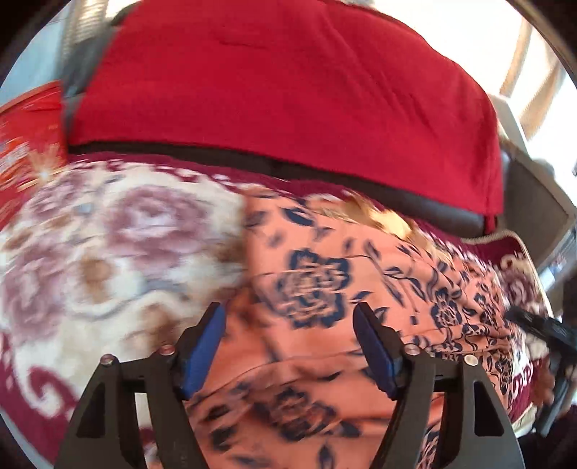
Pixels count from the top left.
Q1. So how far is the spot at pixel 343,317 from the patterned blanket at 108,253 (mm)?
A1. 232 mm

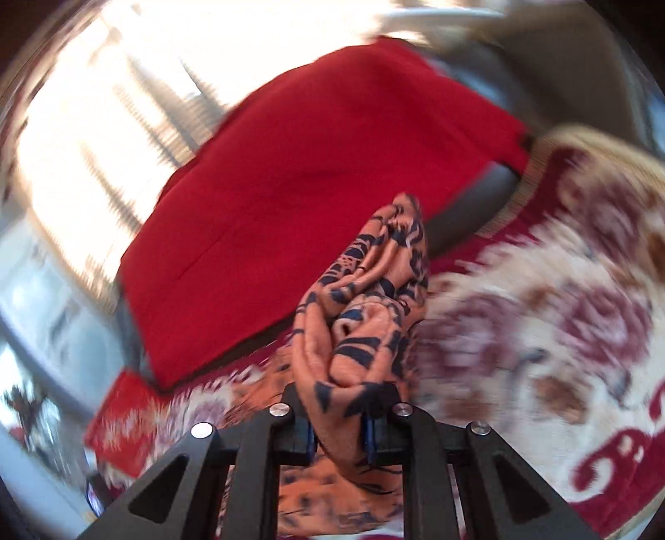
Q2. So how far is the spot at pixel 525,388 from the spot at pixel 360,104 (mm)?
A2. 524 mm

